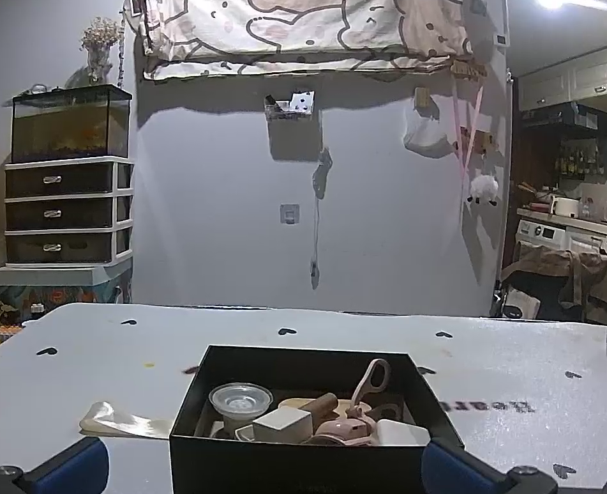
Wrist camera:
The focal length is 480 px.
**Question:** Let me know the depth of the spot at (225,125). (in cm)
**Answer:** 133.4 cm

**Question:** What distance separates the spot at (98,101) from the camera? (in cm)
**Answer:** 113.2 cm

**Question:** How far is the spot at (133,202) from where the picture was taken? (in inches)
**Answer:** 53.2 in

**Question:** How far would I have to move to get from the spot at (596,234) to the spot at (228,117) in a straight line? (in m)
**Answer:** 2.112 m

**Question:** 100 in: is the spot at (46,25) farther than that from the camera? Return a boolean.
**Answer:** false

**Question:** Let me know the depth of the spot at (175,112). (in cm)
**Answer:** 132.2 cm

